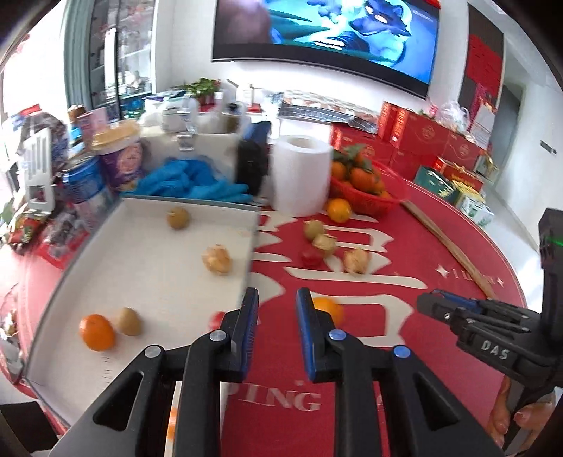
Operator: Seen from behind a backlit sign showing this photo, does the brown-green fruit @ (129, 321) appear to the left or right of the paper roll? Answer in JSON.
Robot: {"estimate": "right"}
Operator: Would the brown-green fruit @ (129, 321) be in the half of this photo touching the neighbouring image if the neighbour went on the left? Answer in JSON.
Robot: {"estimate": "yes"}
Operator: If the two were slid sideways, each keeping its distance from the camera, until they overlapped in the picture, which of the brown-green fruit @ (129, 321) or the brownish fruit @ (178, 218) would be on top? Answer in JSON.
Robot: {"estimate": "the brown-green fruit"}
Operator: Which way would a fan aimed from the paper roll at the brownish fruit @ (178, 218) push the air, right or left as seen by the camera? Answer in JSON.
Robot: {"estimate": "left"}
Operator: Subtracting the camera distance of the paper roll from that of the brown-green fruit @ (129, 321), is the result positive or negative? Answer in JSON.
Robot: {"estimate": "negative"}
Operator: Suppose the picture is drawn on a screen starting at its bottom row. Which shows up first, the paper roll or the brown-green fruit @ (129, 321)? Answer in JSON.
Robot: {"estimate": "the brown-green fruit"}
